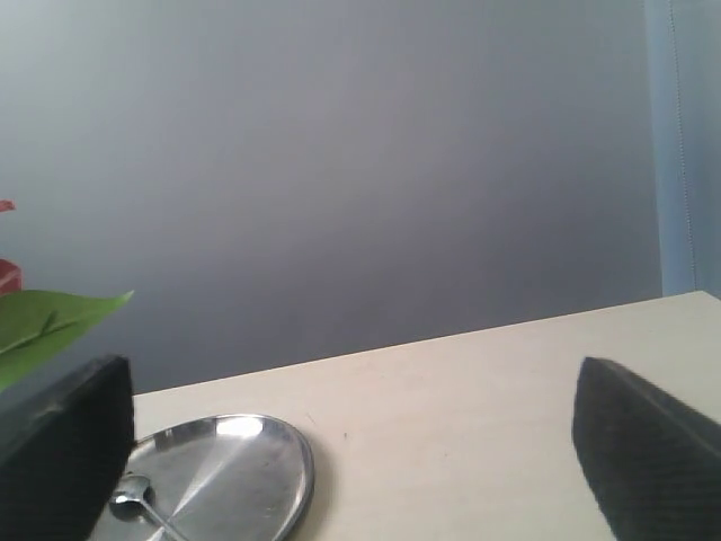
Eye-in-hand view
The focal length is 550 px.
(1) From the camera, how far is the leaf near 45,327?
Solution: roughly 24.9 cm
(2) How far is the spoon near 133,494 located from the leaf near 45,327?
Solution: roughly 32.8 cm
(3) Range to the spot at 272,312?
Solution: roughly 100.1 cm
